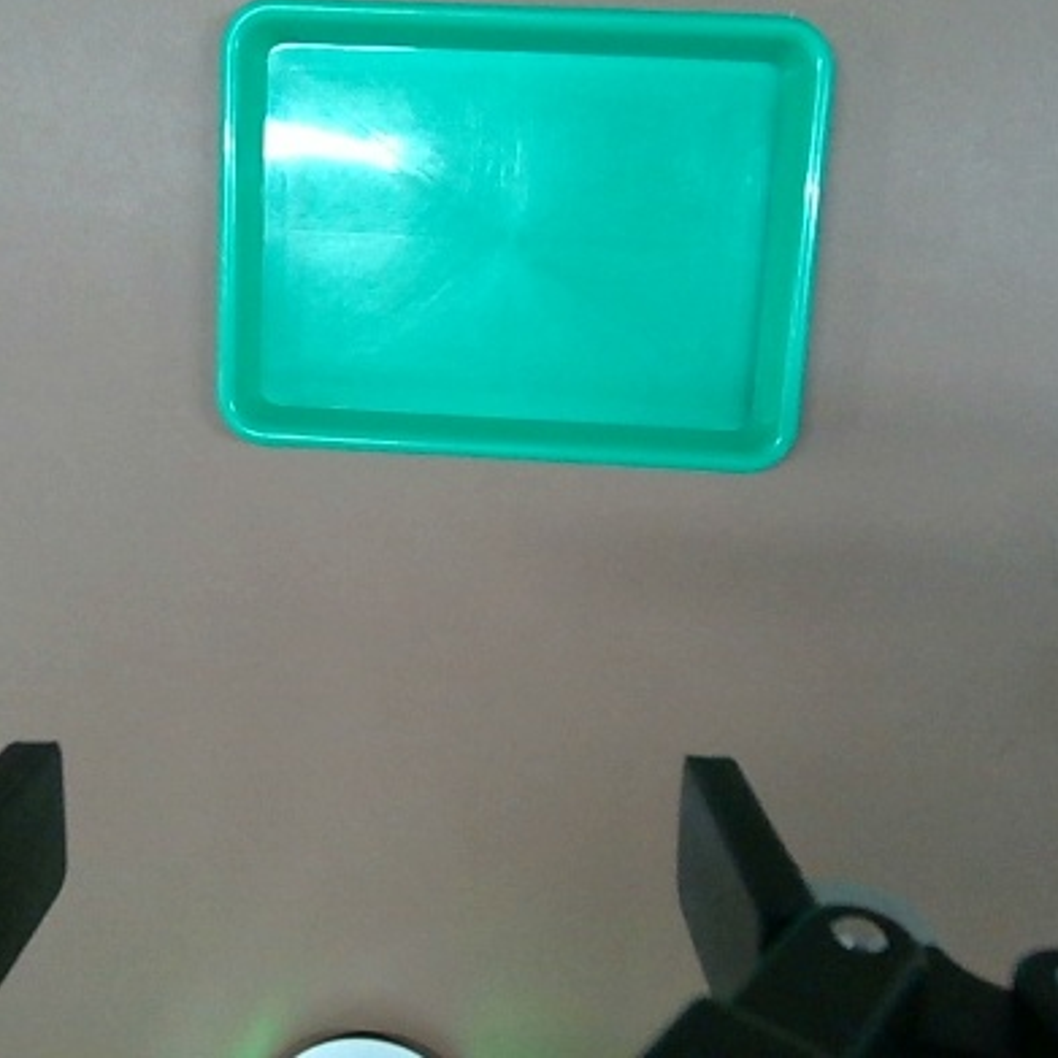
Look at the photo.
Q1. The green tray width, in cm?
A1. 33.9

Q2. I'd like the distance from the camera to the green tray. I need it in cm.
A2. 61.6

